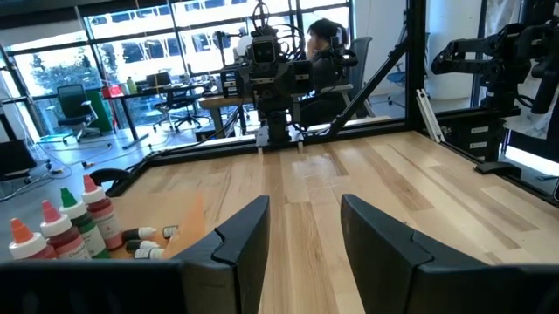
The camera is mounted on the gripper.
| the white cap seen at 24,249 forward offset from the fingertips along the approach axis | 139 mm. |
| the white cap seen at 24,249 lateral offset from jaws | Left by 273 mm. |
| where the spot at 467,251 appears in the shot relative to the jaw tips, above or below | Below. |
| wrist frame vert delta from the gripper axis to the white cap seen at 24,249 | Down by 128 mm. |
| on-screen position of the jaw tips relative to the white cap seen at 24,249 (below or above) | Above. |
